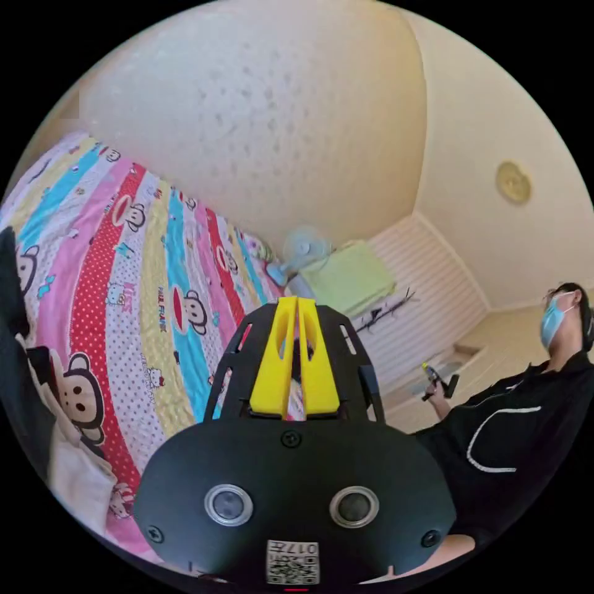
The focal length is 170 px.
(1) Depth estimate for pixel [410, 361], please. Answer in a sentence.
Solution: From where the picture was taken, pixel [410, 361] is about 2076 mm away.
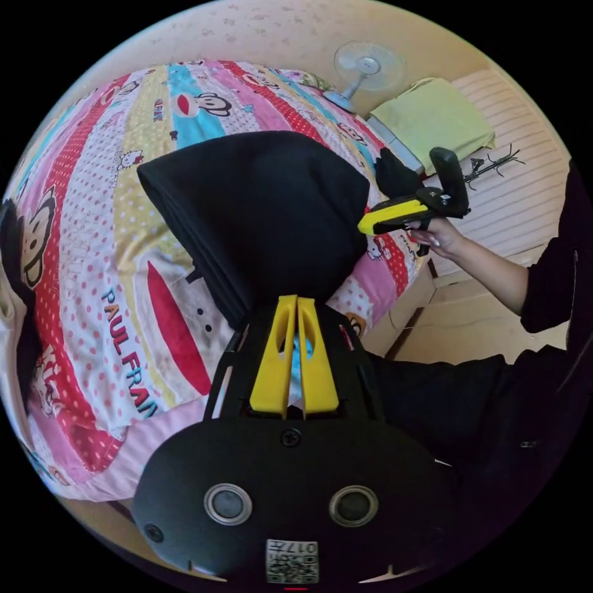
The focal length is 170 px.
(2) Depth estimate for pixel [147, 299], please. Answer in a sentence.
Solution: From where the picture was taken, pixel [147, 299] is about 155 mm away.
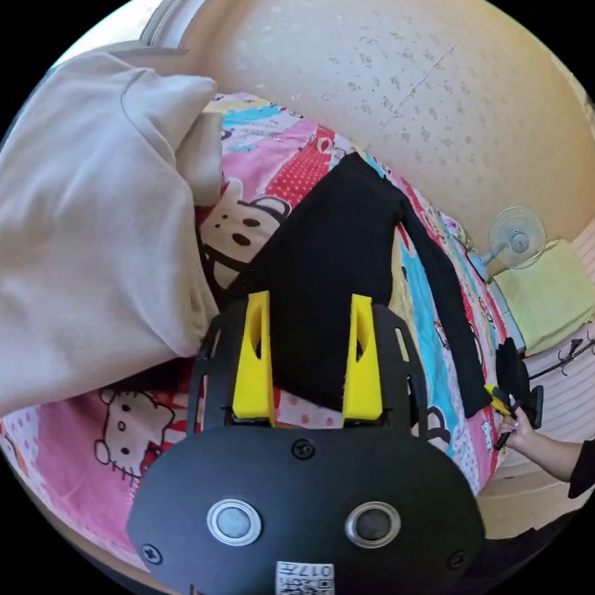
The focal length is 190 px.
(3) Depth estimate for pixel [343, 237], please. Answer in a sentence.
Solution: From where the picture was taken, pixel [343, 237] is about 299 mm away.
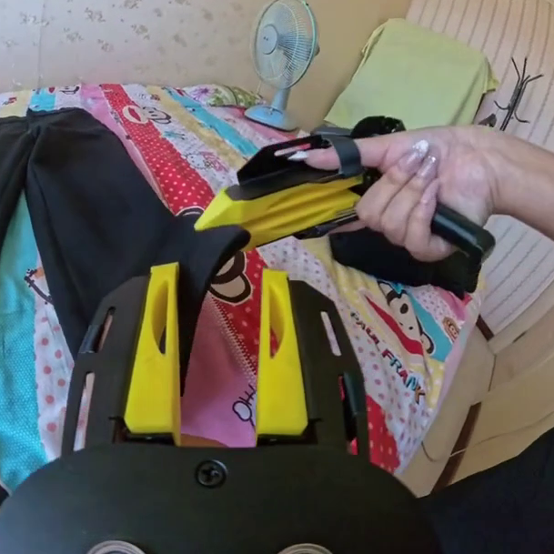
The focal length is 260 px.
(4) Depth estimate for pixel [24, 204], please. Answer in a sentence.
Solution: From where the picture was taken, pixel [24, 204] is about 262 mm away.
